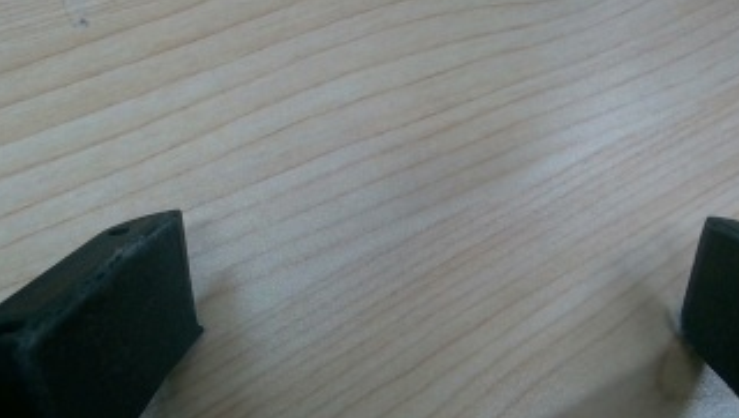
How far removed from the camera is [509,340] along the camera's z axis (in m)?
0.09

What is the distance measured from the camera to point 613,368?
0.09 m

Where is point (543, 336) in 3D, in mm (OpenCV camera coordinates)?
(34, 24, 94)

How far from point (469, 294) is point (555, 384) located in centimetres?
2.3

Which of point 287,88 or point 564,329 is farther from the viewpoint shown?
point 287,88

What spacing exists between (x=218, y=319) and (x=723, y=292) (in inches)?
3.43

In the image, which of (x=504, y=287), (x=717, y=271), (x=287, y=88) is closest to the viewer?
(x=717, y=271)

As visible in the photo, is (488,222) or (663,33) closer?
(488,222)

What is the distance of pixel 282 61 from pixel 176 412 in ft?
0.27

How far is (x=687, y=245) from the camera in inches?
3.99

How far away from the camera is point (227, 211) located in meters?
0.11

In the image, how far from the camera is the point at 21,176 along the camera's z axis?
0.11 meters

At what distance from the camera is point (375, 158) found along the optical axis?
111mm

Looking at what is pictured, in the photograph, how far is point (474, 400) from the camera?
90 mm

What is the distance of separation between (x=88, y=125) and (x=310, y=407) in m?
0.08

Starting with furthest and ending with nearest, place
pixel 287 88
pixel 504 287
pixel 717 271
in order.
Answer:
pixel 287 88, pixel 504 287, pixel 717 271

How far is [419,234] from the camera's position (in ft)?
0.34

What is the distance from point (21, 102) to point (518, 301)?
12.0cm

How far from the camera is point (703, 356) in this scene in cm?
8.7

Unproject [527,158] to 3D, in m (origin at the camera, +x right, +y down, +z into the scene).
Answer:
(0.035, -0.011, 0.111)

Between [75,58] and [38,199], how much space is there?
3.8 cm

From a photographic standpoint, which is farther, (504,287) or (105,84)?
(105,84)

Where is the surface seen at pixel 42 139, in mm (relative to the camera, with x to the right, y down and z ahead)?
(-73, -15, 115)
